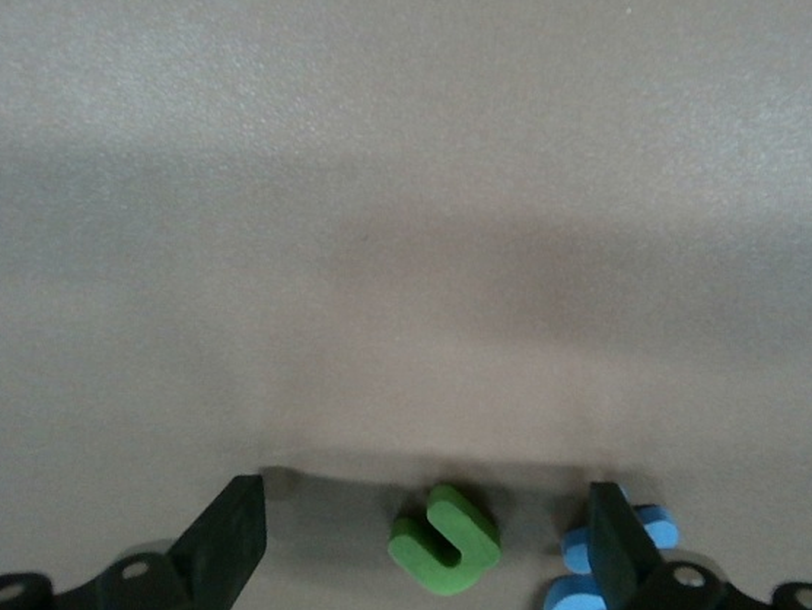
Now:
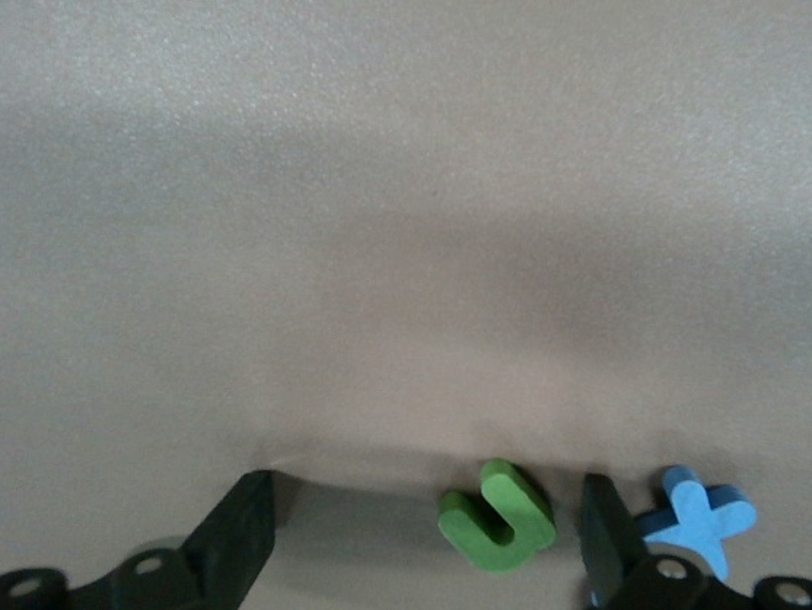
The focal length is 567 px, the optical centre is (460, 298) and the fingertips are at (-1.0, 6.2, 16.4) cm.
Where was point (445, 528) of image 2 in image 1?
[395, 554]
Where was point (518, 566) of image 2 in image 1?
[467, 586]
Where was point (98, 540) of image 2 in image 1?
[83, 545]
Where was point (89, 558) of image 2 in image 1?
[75, 562]
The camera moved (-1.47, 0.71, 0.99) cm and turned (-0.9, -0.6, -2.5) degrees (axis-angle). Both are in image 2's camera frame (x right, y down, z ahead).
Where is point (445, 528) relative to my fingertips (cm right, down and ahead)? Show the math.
Match in image 1: (395, 554)
Lens distortion: small
Corrected for the turn = (395, 554) rotated by (0.9, 0.6, 2.5) degrees = (391, 540)
Parallax in x = 391 - 445 = -54 px
Pixels from centre = 391 - 460 = -69 px
Depth = (focal length * move right - pixels from centre * move ahead) / parallax = (567 * (-1.47) - (-69) * 0.99) / (-54) = (-833.49 - (-68.31)) / (-54) = -765.18 / (-54) = 14.2 cm
Right of the camera = (x - centre x) * depth / focal length = (445 - 460) * 14.2 / 567 = -0.4 cm
Down from the camera = (y - centre y) * depth / focal length = (528 - 298) * 14.2 / 567 = 5.8 cm
From the fingertips = (right, down, depth) - fingertips = (-0.4, 5.8, 14.2) - (-1.0, 6.2, 16.4) = (0.6, -0.4, -2.2) cm
Between the fingers? yes
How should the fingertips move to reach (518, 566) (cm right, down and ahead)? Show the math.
Match in image 1: (467, 586)
Lens distortion: small
Corrected for the turn = (467, 586) rotated by (0.9, 0.6, 2.5) degrees = (461, 575)
Parallax in x = 461 - 518 = -57 px
Pixels from centre = 461 - 460 = 1 px
Depth = (focal length * move right - pixels from centre * move ahead) / parallax = (567 * (-1.47) - 1 * 0.99) / (-57) = (-833.49 - 0.99) / (-57) = -834.48 / (-57) = 14.6 cm
Right of the camera = (x - centre x) * depth / focal length = (518 - 460) * 14.6 / 567 = 1.5 cm
Down from the camera = (y - centre y) * depth / focal length = (566 - 298) * 14.6 / 567 = 6.9 cm
From the fingertips = (right, down, depth) - fingertips = (1.5, 6.9, 14.6) - (-1.0, 6.2, 16.4) = (2.5, 0.7, -1.8) cm
Between the fingers? maybe
